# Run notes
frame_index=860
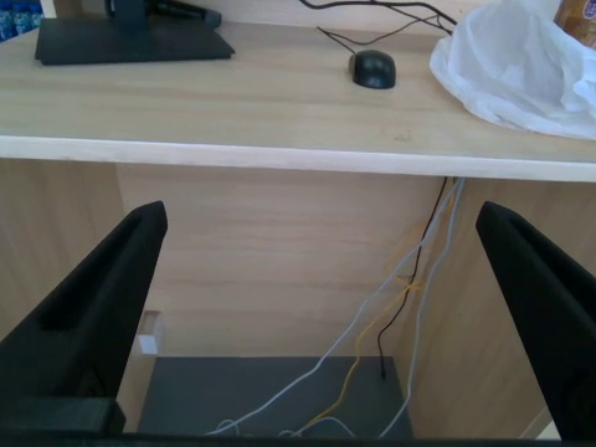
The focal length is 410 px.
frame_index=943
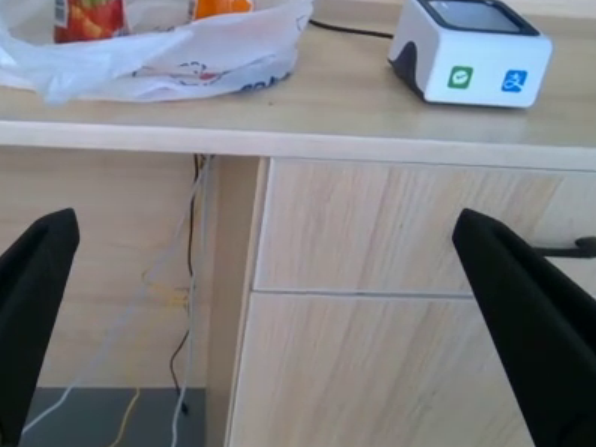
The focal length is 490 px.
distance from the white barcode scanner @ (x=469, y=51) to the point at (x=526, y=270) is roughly thirty-four centimetres
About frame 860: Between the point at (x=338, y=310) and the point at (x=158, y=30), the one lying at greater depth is the point at (x=338, y=310).
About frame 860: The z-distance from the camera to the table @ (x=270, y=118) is thirty-nine centimetres.
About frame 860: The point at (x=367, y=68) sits forty-seven centimetres from the camera.
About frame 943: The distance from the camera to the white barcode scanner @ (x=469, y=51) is forty-one centimetres.
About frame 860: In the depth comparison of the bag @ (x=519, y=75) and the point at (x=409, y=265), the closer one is the bag @ (x=519, y=75).
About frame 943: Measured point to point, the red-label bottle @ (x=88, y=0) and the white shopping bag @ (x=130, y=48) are eleven centimetres apart.
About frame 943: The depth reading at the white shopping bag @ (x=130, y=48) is thirty centimetres.
